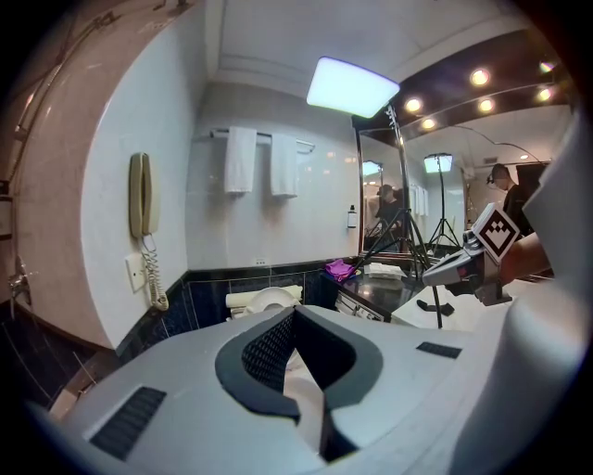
What is the distance between the spot at pixel [183, 173] and the spot at pixel [230, 163], measured point to point?
a) 50 centimetres
b) 102 centimetres
c) 24 centimetres
=> c
How much farther than the spot at pixel [183, 173] is the spot at pixel [384, 173] from the camera?
a) 101 centimetres
b) 49 centimetres
=> b
Camera-to-spot at pixel [310, 231] range?
a) 53 centimetres
b) 88 centimetres
c) 32 centimetres
=> b
Depth estimate for the spot at pixel [352, 281], please.
a) 33 centimetres
b) 51 centimetres
c) 79 centimetres
d) 122 centimetres
=> c
Work out how far the spot at pixel [230, 163] is from the camera's viewpoint.
a) 113 centimetres
b) 60 centimetres
=> b
I need to know: is the spot at pixel [297, 198] over 48 centimetres from the camera?
a) Yes
b) No
=> a
What is the distance between the camera and the spot at pixel [232, 198]?
a) 128 centimetres
b) 69 centimetres
c) 237 centimetres
=> b
